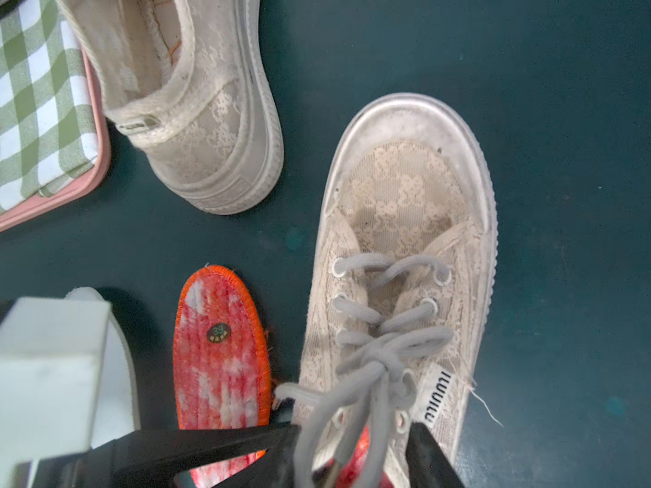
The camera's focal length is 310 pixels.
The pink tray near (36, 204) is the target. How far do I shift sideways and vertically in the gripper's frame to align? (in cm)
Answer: 25.4 cm to the left; 2.1 cm up
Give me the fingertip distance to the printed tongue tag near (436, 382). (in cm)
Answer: Around 6.2 cm
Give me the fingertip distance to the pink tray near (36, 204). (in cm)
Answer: Around 31.3 cm
